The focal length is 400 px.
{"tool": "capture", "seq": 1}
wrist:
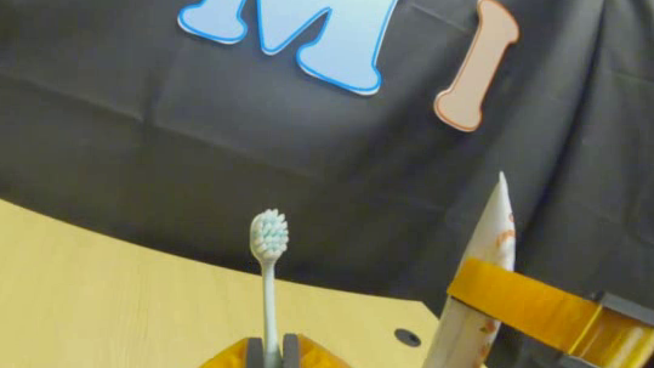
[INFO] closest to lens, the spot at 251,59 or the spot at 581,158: the spot at 251,59
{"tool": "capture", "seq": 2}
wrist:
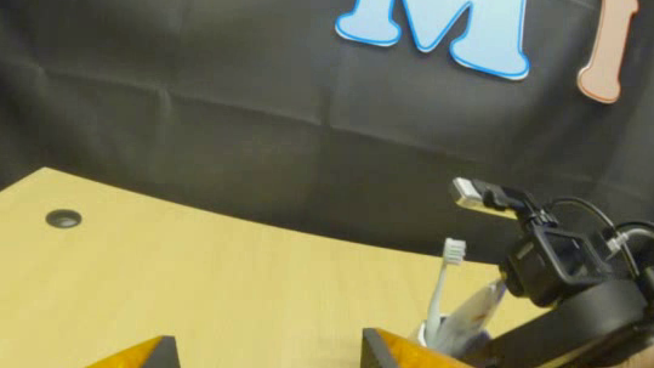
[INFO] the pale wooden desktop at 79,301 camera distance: 0.34 m
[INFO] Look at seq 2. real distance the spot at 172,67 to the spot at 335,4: 0.35 m
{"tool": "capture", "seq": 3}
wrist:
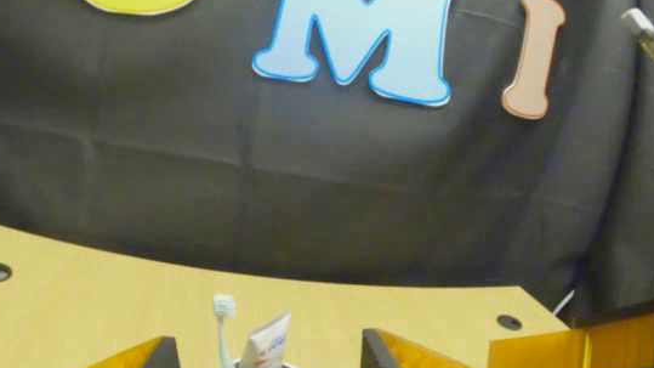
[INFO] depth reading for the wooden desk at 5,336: 0.31 m
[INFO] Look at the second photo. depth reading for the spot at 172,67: 0.69 m
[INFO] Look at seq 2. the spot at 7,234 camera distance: 0.39 m
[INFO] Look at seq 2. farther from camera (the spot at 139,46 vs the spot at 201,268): the spot at 139,46
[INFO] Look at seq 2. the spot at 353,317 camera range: 0.47 m
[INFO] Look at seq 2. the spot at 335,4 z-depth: 0.69 m
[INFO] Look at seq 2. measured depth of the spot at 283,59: 0.71 m
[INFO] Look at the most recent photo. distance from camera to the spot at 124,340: 0.40 m
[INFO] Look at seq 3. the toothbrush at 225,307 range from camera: 0.30 m
